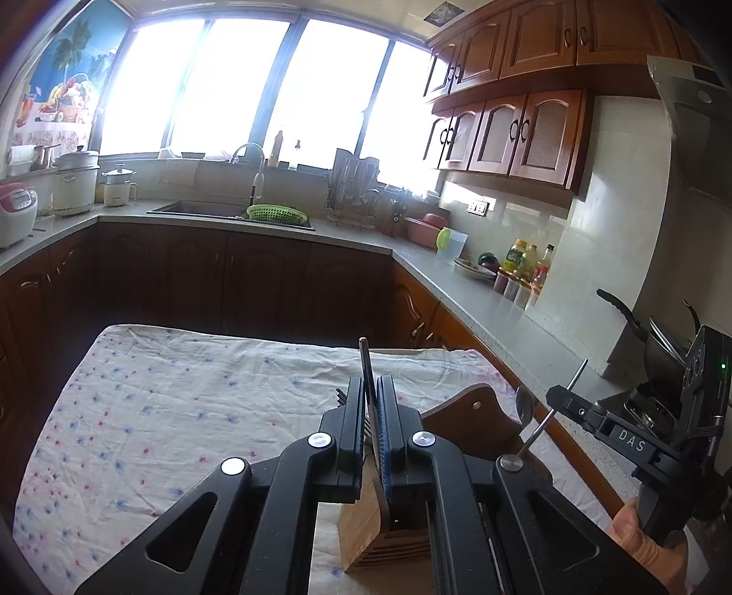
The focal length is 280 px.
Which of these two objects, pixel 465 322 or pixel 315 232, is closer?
pixel 465 322

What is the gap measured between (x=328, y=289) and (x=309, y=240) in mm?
239

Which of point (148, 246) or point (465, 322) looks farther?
point (148, 246)

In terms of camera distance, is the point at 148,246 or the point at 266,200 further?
the point at 266,200

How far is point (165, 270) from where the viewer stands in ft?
3.232

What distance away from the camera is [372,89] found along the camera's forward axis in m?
1.452

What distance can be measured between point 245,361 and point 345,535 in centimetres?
29.9

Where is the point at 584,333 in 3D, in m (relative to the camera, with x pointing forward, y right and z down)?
(0.656, 0.631, 0.060)

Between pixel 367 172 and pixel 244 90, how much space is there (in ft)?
3.430

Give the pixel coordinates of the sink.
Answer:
[201, 209]

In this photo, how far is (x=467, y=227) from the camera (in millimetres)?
1606

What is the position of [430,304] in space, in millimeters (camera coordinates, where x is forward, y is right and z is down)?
(912, 197, -29)

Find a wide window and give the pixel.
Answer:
(284, 87)

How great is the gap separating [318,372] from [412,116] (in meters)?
1.916

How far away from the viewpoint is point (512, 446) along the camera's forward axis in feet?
0.671

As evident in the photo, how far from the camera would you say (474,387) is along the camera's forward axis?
17.9 centimetres

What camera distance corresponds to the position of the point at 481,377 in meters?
0.537

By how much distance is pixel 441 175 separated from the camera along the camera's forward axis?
1843mm

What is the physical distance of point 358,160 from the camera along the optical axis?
52.67 inches
